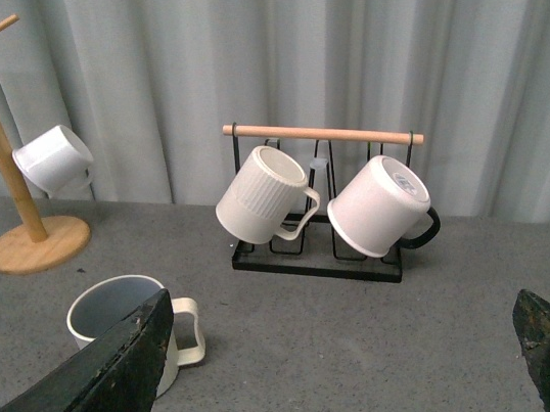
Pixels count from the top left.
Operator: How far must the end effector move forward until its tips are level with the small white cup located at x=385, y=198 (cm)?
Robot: The remaining forward travel before the fingers are even with the small white cup located at x=385, y=198 is 30.9 cm.
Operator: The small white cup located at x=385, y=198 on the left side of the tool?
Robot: no
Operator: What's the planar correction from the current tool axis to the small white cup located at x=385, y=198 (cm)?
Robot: Aligning the claw with the small white cup located at x=385, y=198 in the gripper's frame takes 8.2 cm right and 14.1 cm down.
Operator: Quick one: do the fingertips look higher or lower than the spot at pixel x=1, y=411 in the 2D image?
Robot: In the 2D image, the fingertips appear higher than the spot at pixel x=1, y=411.
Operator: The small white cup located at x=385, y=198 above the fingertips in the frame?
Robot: Yes.
